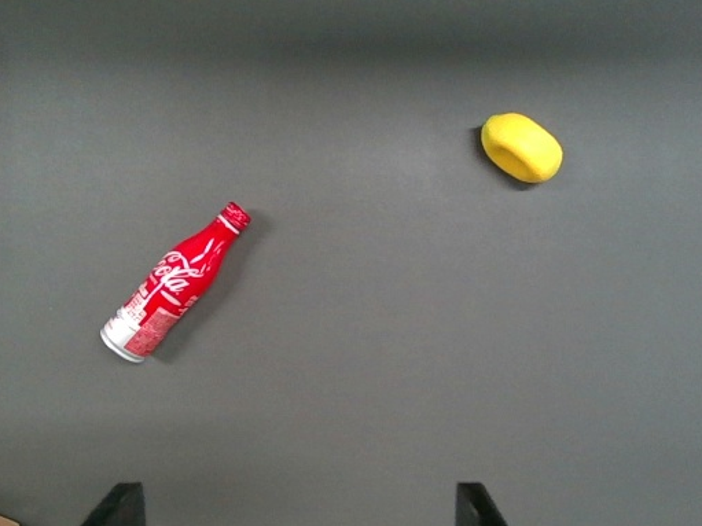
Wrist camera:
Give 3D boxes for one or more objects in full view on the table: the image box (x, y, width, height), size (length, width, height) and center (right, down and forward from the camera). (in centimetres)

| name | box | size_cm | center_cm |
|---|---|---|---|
| yellow foam object | [481, 113, 82, 70] | [8.1, 4.7, 5.9] | [16.2, -11.1, 54.3] |
| red coca-cola bottle | [100, 203, 150, 160] | [18.4, 5.0, 5.2] | [-16.9, 1.7, 52.9] |

